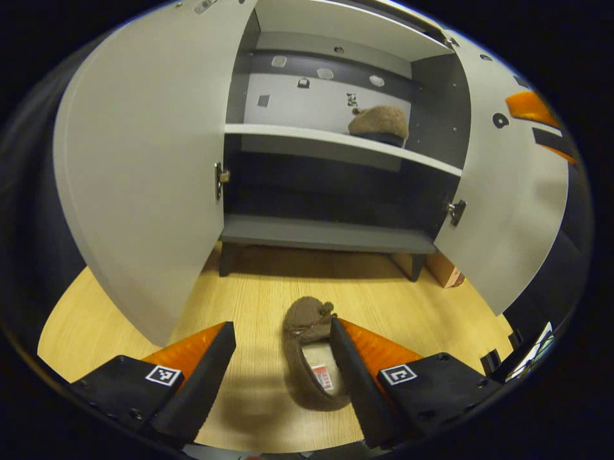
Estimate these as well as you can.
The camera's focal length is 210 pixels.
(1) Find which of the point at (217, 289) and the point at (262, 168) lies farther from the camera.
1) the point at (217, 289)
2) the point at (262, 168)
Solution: 2)
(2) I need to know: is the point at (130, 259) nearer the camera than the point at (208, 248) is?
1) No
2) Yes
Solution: 2)
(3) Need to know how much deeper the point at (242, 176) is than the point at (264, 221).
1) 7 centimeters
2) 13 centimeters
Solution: 2)
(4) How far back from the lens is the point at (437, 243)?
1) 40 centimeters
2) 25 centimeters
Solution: 1)
